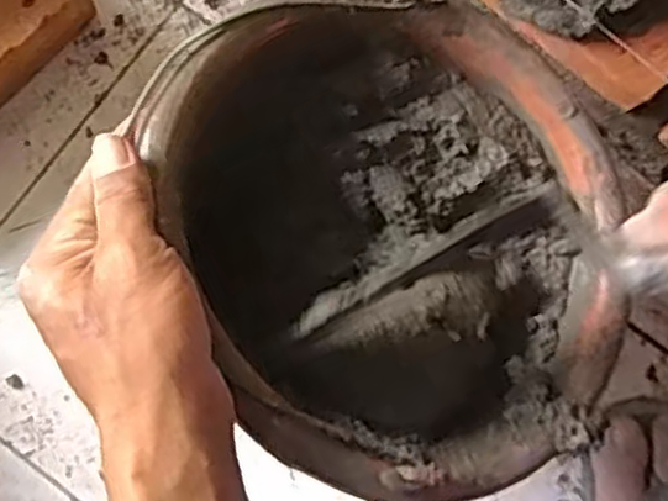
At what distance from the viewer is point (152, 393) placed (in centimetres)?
32.4

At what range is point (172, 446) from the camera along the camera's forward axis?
1.057 ft

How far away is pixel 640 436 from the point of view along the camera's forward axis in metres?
0.581

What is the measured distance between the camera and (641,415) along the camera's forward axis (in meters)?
0.585

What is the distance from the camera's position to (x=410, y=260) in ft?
1.495

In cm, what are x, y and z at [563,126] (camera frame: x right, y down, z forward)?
(12.3, -6.9, 47.8)

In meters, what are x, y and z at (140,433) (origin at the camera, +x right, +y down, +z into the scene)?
(-0.070, 0.064, 0.320)

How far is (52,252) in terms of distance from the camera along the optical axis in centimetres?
34.7

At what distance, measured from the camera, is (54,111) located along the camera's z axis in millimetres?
578

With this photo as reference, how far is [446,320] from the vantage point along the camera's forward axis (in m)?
0.442

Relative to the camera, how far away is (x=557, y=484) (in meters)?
0.598

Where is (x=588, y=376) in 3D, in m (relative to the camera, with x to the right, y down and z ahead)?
(0.124, 0.060, 0.456)
